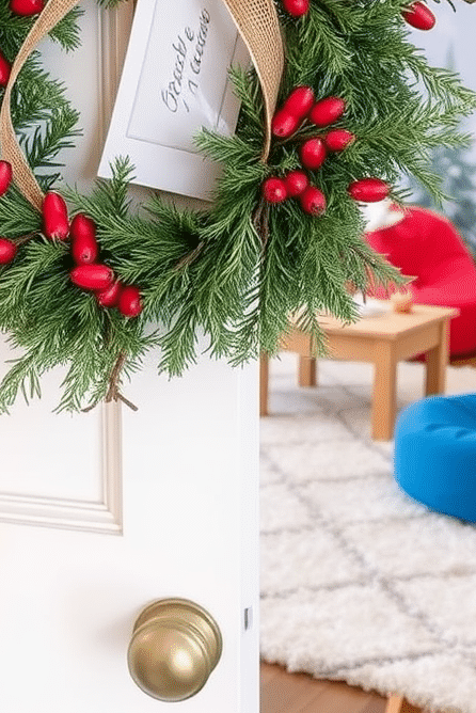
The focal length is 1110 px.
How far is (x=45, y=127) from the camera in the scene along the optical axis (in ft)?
2.69

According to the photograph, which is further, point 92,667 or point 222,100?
point 92,667

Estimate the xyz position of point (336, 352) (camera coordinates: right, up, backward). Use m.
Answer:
(0.38, 0.02, -4.28)

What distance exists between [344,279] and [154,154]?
16cm

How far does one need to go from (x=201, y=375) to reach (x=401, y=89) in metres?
0.27

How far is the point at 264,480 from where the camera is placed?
11.8ft

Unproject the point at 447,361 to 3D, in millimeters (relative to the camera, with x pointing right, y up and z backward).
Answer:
(950, -16, -5050)

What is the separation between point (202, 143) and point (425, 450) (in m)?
2.57

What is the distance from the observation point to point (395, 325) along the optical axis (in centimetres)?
408

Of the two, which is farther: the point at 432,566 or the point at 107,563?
the point at 432,566

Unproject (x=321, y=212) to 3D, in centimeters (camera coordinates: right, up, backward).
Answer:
(6, 10, -73)

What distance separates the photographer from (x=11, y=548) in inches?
37.6

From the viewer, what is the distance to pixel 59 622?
3.12 feet

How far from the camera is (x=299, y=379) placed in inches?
186

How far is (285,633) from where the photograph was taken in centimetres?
268

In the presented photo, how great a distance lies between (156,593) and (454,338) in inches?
177

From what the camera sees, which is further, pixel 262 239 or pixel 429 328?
pixel 429 328

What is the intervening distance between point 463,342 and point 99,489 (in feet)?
15.0

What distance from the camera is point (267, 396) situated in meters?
4.45

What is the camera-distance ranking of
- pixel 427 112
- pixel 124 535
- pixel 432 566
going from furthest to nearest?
1. pixel 432 566
2. pixel 124 535
3. pixel 427 112

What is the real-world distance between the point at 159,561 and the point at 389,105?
41cm

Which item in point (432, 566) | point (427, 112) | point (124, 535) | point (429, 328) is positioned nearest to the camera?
point (427, 112)

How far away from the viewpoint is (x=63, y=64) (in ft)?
2.71
